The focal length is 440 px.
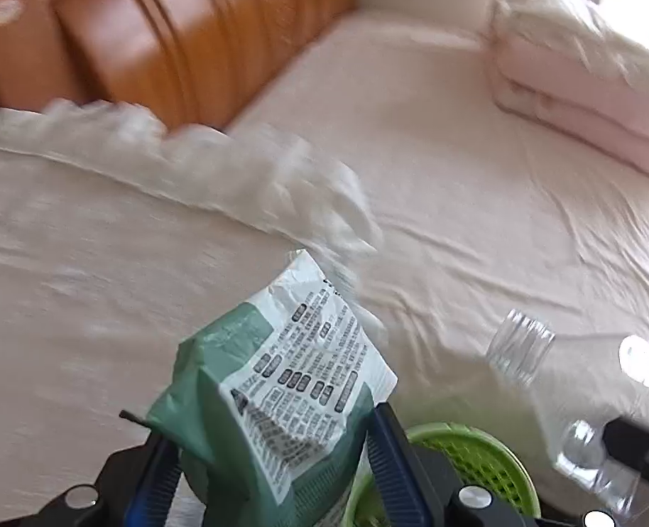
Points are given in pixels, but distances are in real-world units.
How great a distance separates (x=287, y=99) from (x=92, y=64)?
566 millimetres

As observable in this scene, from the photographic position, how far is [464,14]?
1.492m

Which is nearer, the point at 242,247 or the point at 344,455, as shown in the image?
the point at 344,455

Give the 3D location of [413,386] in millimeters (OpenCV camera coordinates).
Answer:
(136, 180, 631)

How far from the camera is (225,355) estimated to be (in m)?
0.097

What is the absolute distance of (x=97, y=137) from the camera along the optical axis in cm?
38.8

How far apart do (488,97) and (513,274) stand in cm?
67.7

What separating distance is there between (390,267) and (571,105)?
809mm

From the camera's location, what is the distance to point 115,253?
0.313 metres

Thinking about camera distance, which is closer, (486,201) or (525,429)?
(525,429)

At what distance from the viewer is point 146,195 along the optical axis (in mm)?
355

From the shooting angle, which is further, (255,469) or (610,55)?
(610,55)

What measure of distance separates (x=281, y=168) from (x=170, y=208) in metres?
0.098

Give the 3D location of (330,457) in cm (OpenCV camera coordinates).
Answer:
(0.2, 4.7, 9.9)

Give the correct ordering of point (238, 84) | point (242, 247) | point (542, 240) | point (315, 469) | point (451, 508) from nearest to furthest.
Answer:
point (451, 508)
point (315, 469)
point (242, 247)
point (542, 240)
point (238, 84)

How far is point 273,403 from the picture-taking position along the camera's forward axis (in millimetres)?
97

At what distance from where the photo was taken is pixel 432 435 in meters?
0.535

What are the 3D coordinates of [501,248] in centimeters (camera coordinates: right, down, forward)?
(33.9, -3.4, 79.1)

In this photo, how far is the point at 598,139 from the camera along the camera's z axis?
1064 millimetres

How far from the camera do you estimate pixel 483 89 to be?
120.2 centimetres

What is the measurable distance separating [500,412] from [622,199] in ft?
2.473

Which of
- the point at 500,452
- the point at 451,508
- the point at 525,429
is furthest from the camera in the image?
the point at 525,429

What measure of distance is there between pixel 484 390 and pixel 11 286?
61.6cm
